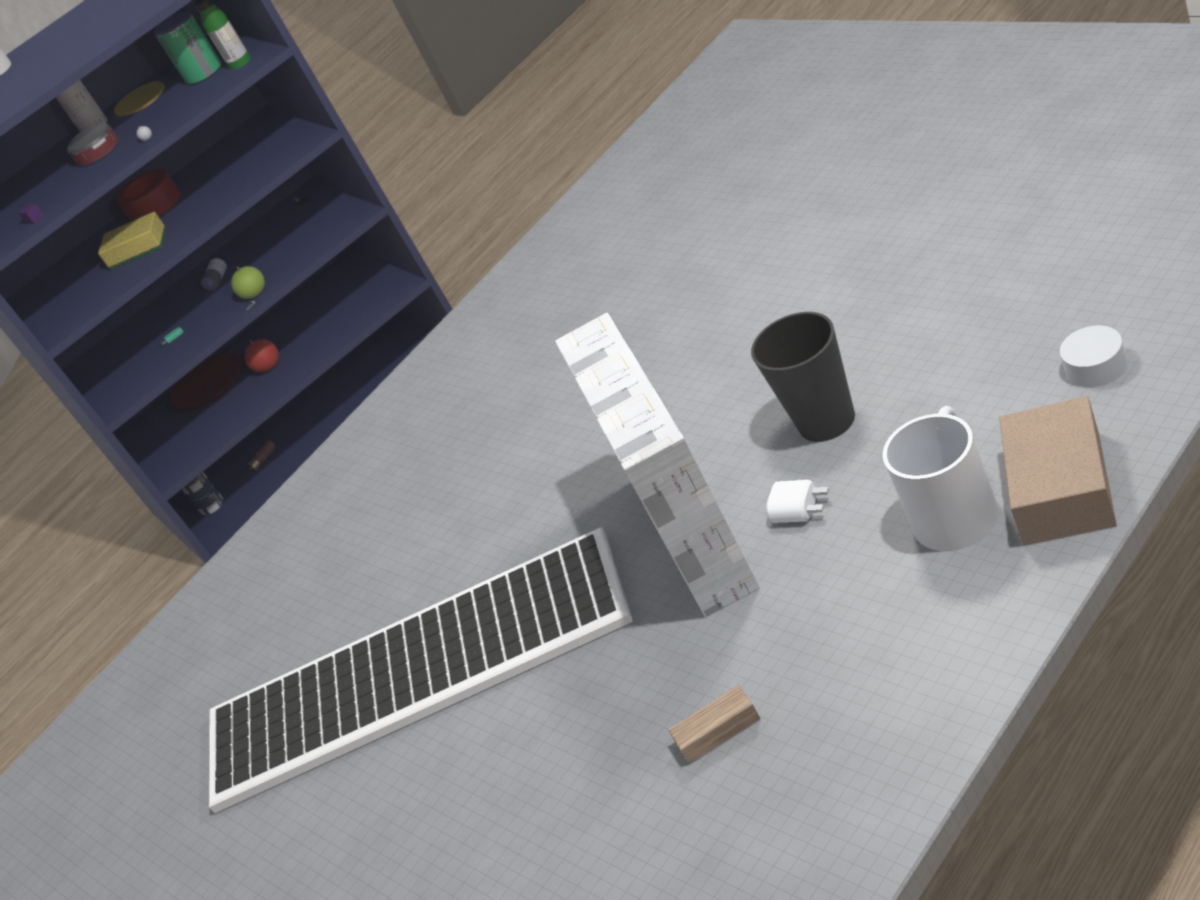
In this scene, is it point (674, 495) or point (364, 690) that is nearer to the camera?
point (674, 495)

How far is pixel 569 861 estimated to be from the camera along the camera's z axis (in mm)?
1308

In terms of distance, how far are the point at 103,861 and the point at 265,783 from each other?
0.180 m

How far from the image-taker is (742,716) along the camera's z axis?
4.348 ft

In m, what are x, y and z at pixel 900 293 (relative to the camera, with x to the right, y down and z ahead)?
(0.310, -0.162, 1.671)

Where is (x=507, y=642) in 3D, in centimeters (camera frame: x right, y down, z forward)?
(-8.6, 17.9, 150.1)

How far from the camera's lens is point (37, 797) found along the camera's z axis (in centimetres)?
164.2

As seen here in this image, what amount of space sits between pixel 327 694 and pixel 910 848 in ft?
2.004

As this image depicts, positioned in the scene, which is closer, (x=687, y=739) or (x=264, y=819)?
(x=687, y=739)

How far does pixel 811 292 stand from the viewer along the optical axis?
5.689 ft

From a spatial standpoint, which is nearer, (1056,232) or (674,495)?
(674,495)

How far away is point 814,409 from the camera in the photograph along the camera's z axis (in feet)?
4.984

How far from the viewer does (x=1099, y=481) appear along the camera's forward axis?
51.60 inches

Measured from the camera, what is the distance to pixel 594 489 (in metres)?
1.640

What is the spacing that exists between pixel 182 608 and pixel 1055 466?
3.142ft

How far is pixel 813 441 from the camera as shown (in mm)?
1558

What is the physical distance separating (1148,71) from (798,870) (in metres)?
1.029
